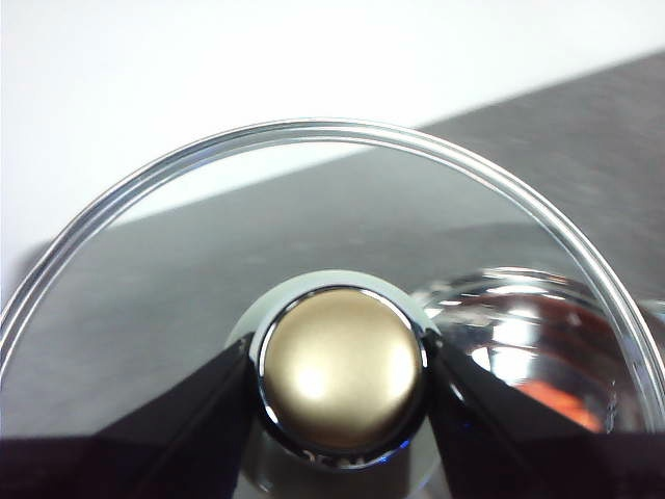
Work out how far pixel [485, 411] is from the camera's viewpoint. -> Roughly 86 mm from the viewpoint.
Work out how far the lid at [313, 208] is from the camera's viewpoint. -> Roughly 749 mm from the viewpoint.
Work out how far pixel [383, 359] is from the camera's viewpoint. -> Roughly 103 mm from the viewpoint.
